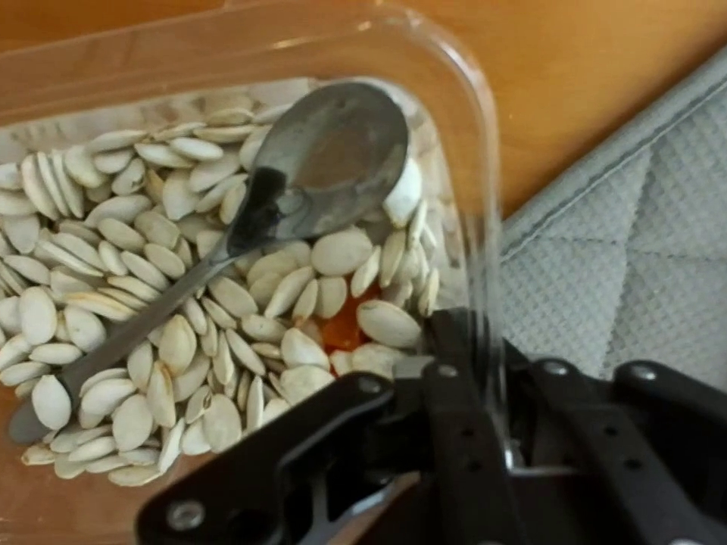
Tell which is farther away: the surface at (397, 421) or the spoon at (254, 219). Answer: the spoon at (254, 219)
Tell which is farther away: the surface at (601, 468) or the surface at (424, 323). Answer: the surface at (424, 323)
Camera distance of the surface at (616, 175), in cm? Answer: 16.8 cm
